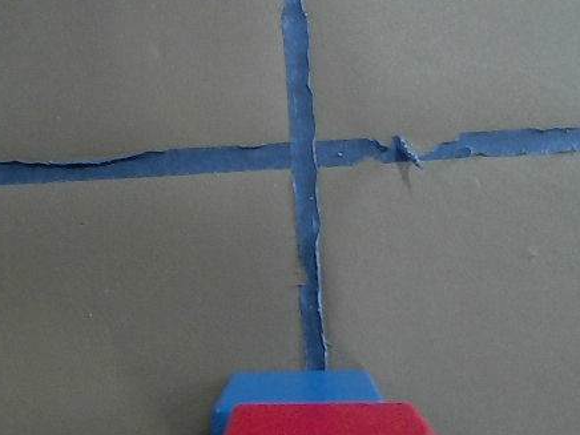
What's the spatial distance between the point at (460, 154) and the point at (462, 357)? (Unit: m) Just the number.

0.074

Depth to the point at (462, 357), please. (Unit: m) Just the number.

0.227

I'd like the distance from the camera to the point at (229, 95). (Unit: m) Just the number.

0.231

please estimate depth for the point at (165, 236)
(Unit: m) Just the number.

0.228

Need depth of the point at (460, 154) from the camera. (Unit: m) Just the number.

0.230

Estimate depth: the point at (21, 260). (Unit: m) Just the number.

0.228

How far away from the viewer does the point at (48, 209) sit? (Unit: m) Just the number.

0.229

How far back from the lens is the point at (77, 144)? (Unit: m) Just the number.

0.230

